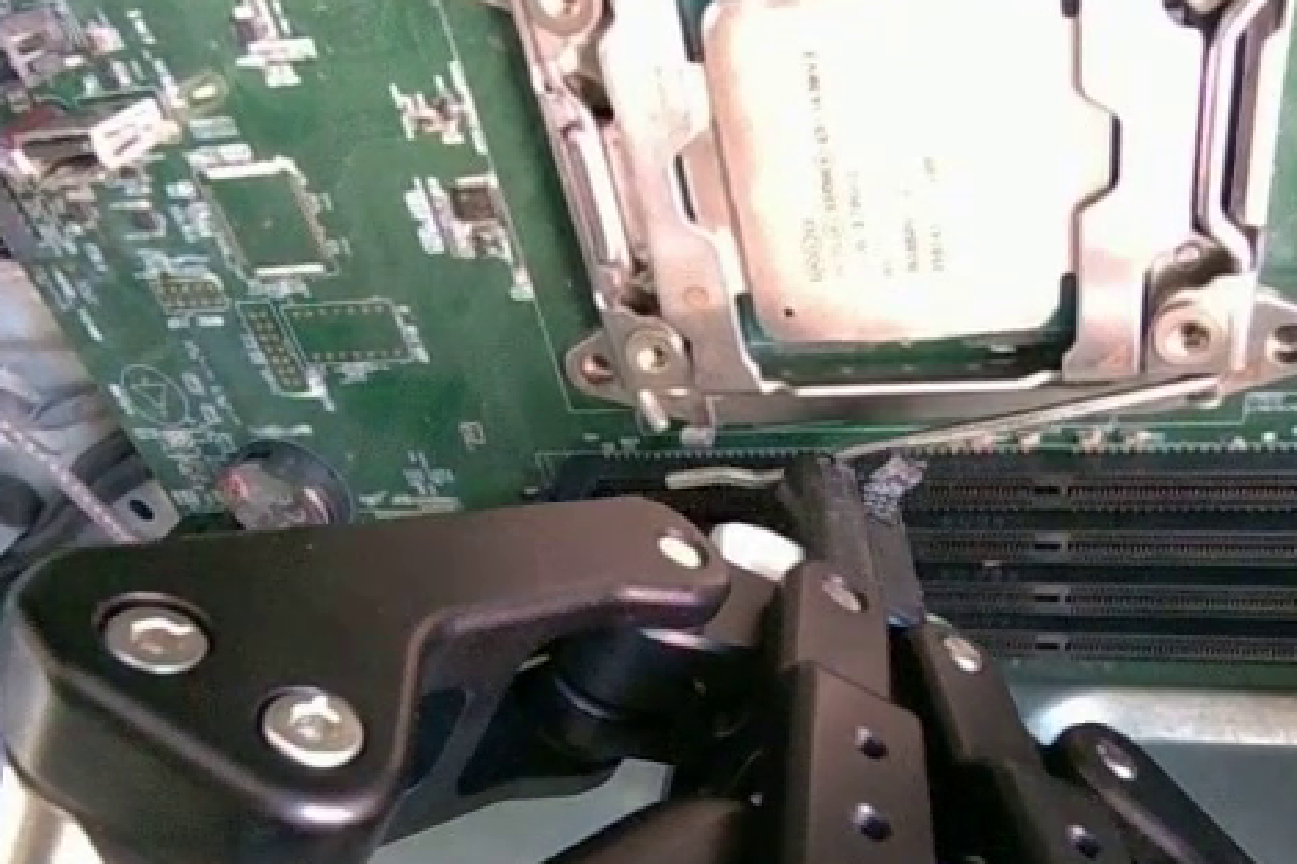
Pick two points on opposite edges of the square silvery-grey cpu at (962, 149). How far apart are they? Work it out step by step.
Actual span ≈ 4.3 cm
Edge pixels: (728, 175), (1109, 133)
Span in the image = √((1109 - 728)² + (175 - 133)²) = 383 px
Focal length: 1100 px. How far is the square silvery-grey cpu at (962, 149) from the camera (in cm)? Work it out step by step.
Depth = focal length · actual span / span in the image = 1100 · 4.3 / 383 = 12.3 cm
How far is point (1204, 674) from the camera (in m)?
0.17
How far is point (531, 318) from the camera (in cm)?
15.9
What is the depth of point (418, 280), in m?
0.16
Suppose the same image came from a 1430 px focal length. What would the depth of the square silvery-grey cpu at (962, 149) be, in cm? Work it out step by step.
Depth = focal length · actual span / span in the image = 1430 · 4.3 / 383 = 16.1 cm
